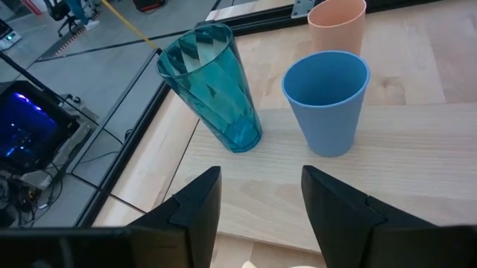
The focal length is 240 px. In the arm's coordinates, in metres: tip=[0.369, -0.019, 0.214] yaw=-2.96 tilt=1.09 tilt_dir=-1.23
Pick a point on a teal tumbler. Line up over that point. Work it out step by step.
Teal tumbler: at (212, 85)
Where the gripper would land: below the image
Gap right in the image ≈ -0.053 m
Gap up in the image ≈ 0.144 m
Image right, in the arm's axes = (cos(yaw), sin(yaw)) = (cos(-2.96), sin(-2.96)) = (-0.984, -0.181)
Image up, in the arm's axes = (-sin(yaw), cos(yaw)) = (0.181, -0.984)
Move = gap right × image right + gap up × image up = -0.053 × (-0.984, -0.181) + 0.144 × (0.181, -0.984) = (0.078, -0.132) m
Goal = tip + move = (0.369, -0.019) + (0.078, -0.132) = (0.447, -0.151) m
Length of the move = √(0.078² + (-0.132)²) = 0.153 m
Lined up to begin with (within 0.02 m)? 0.153 ≥ 0.02, so no
